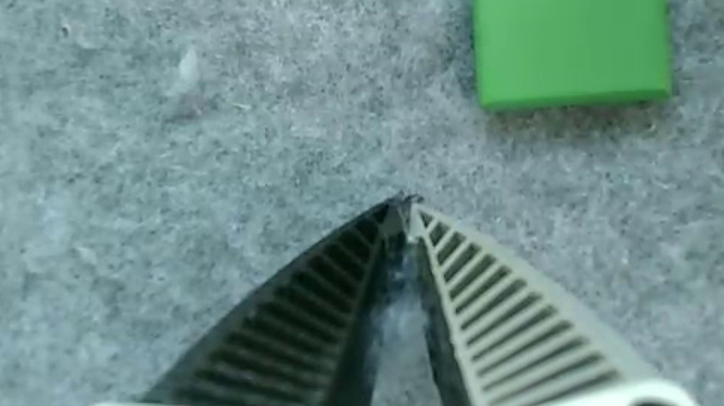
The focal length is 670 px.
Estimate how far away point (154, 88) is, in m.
0.140
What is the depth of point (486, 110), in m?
0.132
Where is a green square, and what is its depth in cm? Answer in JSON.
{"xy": [571, 8], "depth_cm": 12.2}
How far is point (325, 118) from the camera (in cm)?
13.5
